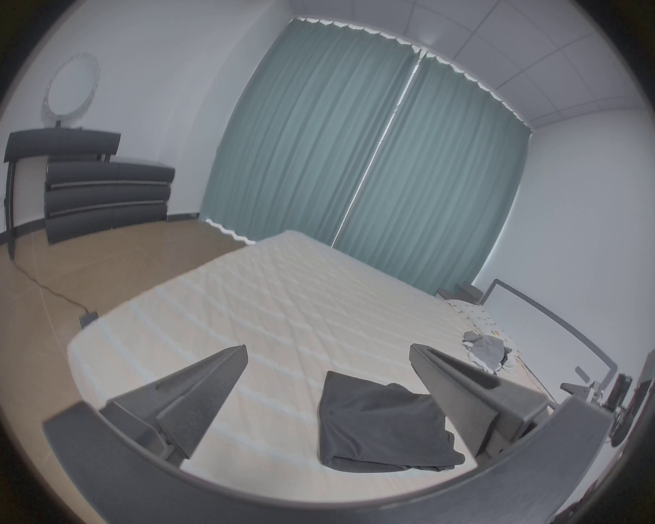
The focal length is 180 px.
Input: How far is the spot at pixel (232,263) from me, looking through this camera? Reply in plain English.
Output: I'd estimate 0.57 m.
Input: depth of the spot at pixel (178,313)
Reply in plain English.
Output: Close to 0.29 m.
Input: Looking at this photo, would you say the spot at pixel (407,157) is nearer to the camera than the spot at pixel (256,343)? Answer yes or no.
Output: No.
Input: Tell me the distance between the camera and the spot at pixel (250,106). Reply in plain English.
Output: The camera is 1.46 m from the spot at pixel (250,106).
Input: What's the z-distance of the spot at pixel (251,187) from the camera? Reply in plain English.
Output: 1.74 m, roughly.
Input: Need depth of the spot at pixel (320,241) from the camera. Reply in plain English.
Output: Maybe 1.82 m.
